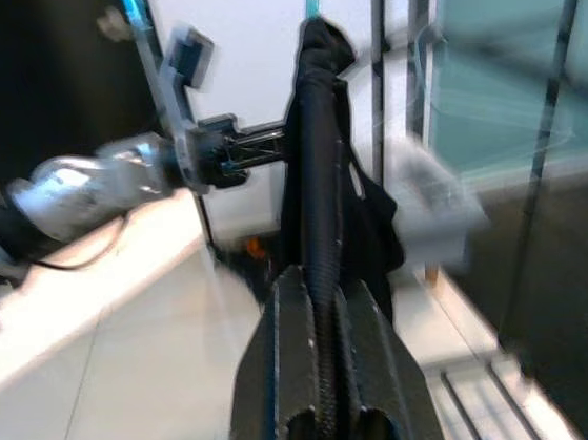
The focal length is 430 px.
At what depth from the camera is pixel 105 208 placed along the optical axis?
37.0 cm

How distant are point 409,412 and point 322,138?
0.285 ft

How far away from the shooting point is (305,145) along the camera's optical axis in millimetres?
131

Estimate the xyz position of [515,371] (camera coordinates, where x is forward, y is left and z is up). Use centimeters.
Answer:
(97.3, -50.2, -34.3)

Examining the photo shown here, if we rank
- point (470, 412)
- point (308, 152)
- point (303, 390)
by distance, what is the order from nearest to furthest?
point (303, 390) < point (308, 152) < point (470, 412)

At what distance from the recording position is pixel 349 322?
80 millimetres

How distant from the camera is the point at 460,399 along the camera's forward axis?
0.924 m

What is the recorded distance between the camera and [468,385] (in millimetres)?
956

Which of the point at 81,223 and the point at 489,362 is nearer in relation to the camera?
the point at 81,223

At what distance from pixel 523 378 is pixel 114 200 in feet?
3.177

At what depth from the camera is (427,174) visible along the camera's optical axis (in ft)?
3.935

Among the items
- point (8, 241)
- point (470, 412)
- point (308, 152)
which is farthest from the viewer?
point (470, 412)

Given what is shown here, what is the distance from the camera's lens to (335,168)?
124mm

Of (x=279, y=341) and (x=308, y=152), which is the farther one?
(x=308, y=152)

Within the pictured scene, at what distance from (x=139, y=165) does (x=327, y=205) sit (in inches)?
11.70

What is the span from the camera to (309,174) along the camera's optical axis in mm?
121

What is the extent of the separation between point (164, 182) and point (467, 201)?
0.895 m

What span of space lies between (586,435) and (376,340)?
1.109 metres

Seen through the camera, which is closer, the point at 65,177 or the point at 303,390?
the point at 303,390

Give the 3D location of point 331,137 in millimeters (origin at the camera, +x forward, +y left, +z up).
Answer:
(135, -12, 26)

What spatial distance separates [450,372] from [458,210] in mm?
385

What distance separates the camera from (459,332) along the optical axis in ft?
3.718

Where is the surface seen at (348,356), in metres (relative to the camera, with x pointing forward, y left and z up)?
(0.073, -0.009, -0.023)
